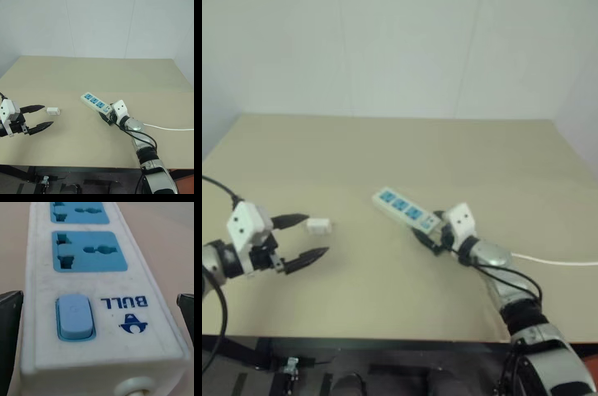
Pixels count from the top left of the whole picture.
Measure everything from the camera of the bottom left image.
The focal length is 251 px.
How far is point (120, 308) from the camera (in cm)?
9.7
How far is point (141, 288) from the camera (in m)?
0.11
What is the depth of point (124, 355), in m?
0.08
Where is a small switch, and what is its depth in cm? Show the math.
Location: (73, 317)
Opposite edges: (56, 318), (92, 316)
Size in pixels = √((92 - 56)² + (318 - 316)²) = 36 px
Physical size ≈ 1.3 cm
Distance = focal length × physical size / size in pixels = 251 × 1.3 / 36 = 9.1 cm
